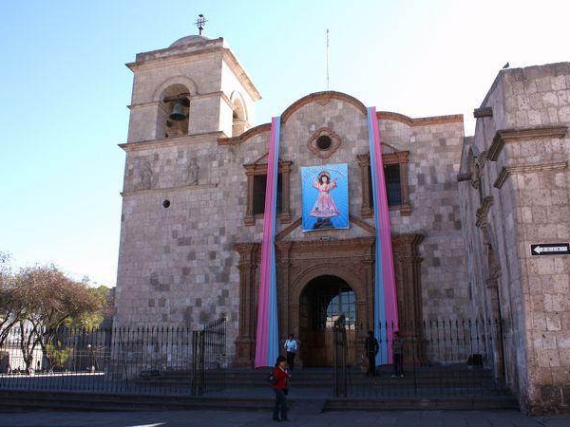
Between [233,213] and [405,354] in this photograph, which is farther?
[233,213]

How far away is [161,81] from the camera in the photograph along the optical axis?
2263 cm

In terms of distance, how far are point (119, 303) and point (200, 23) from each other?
12.9 m

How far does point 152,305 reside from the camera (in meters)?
19.8

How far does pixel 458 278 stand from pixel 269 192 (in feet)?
22.8

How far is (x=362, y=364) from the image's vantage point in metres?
16.2

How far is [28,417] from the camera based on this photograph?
37.8ft

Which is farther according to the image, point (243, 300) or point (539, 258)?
point (243, 300)

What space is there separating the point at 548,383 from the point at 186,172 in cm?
1500

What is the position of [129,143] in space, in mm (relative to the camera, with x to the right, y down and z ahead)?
(-6227, -2799, 21905)

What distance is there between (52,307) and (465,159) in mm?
24482

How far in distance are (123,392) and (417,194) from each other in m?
11.0

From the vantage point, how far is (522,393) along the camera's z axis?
9804mm

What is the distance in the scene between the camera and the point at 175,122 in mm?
23772

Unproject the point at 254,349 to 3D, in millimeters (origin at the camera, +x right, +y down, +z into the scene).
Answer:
(-1026, 4527, 18167)

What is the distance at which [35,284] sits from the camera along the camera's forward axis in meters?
29.8

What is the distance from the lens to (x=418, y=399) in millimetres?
11327

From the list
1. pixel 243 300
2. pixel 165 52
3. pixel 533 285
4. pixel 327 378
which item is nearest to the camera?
pixel 533 285

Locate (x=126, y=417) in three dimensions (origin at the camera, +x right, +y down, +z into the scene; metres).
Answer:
(-3.18, 4.11, 10.98)

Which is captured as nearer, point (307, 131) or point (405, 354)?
point (405, 354)

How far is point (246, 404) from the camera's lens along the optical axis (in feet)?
39.7

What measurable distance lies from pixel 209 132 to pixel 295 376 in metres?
9.97

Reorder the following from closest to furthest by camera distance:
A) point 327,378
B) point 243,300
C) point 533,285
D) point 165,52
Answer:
point 533,285
point 327,378
point 243,300
point 165,52
